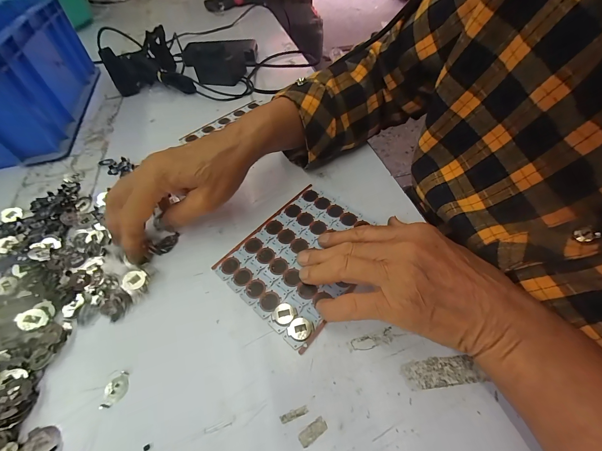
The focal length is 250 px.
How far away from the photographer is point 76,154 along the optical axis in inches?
14.49

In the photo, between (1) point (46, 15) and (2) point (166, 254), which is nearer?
(2) point (166, 254)

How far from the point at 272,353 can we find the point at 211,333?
0.054 metres

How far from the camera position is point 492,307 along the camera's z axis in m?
0.161

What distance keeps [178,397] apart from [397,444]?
0.510 ft

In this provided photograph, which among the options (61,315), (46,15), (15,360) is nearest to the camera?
(15,360)

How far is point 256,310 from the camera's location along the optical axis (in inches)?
8.69

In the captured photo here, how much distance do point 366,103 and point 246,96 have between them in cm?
25.2

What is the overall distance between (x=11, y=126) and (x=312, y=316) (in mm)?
444

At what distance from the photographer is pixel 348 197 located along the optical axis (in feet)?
0.976

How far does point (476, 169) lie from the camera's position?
232mm

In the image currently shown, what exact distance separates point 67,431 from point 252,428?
0.129m

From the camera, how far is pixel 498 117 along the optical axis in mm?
207

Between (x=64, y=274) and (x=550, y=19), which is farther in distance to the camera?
(x=64, y=274)

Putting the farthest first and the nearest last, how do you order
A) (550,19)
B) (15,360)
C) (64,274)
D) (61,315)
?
(64,274)
(61,315)
(15,360)
(550,19)

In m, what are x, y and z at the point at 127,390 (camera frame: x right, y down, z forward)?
(-0.130, 0.124, 0.190)

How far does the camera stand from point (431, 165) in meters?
0.273

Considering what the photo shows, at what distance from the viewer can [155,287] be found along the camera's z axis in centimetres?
23.8

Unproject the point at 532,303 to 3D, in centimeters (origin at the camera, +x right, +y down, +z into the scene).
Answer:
(14.7, 4.9, 16.0)

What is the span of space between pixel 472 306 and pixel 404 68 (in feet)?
0.821

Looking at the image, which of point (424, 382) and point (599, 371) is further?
point (424, 382)

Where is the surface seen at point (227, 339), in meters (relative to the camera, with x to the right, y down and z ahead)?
(-0.061, 0.094, 0.209)

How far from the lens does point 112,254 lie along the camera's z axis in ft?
0.853
